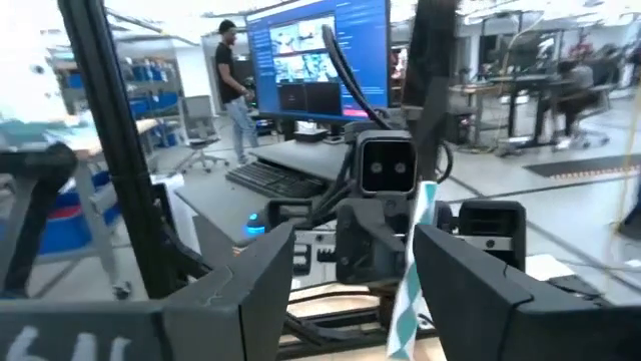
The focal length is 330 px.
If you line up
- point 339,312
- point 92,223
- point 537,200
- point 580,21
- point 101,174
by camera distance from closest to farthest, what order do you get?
point 339,312, point 92,223, point 101,174, point 537,200, point 580,21

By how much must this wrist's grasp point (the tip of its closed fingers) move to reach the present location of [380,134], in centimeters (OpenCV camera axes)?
(3.4, -5.6, 14.7)

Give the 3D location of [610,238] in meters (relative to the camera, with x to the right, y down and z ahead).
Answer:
(2.004, 0.384, 2.243)

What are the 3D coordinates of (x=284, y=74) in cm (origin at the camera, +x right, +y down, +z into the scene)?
(-14.8, -41.4, 124.1)

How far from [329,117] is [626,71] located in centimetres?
516.7

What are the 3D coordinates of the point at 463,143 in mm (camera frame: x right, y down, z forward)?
(2070, -581, 4803)

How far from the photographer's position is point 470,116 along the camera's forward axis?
4771 millimetres

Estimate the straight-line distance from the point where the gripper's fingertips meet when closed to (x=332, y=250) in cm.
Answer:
12.8

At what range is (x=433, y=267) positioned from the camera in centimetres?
9.5

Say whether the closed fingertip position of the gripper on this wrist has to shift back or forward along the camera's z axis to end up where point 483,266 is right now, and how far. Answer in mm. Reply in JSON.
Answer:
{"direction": "back", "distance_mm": 35}

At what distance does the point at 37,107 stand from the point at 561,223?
16.350 ft

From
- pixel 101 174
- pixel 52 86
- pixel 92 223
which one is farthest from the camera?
pixel 52 86

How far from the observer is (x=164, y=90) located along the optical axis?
4939mm

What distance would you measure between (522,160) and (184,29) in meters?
5.019

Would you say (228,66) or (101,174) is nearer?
(101,174)

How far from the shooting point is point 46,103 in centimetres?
335.4

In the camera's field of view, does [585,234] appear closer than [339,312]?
No

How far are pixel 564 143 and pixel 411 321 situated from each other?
17.276 feet

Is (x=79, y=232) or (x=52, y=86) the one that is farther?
(x=52, y=86)

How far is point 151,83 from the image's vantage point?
4893 mm

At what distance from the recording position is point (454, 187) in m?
3.384

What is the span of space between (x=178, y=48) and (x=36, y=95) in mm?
2055

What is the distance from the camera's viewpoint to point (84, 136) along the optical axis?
74.33 inches

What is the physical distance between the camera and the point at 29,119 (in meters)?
1.829

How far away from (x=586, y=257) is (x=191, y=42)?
527.5cm

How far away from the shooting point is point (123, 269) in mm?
2027

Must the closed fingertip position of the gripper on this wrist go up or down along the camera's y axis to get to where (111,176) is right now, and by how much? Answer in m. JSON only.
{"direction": "up", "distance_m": 0.026}
